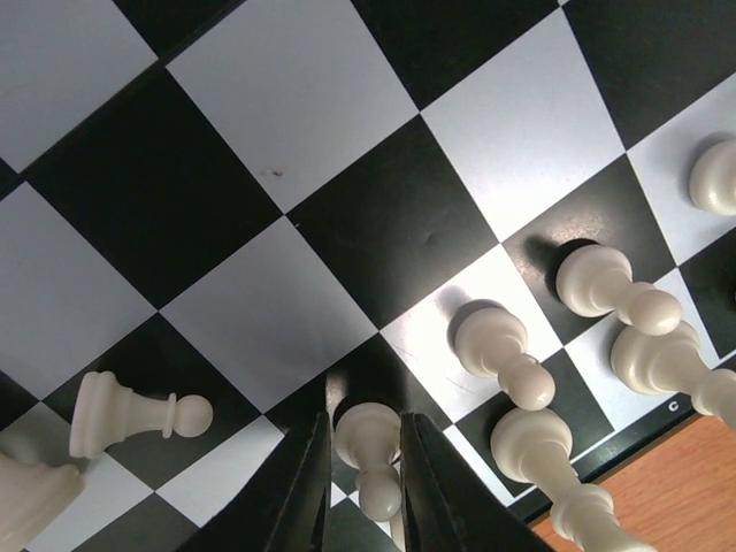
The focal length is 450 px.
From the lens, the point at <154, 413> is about 3.4 in away.
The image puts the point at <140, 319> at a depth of 3.5 in.
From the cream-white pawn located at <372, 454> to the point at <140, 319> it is 2.1 in.
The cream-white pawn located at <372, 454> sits 3.6 in from the camera.
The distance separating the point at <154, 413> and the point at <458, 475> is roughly 2.3 in.
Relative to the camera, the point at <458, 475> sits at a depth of 2.6 in.
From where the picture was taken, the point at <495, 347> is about 3.6 in away.
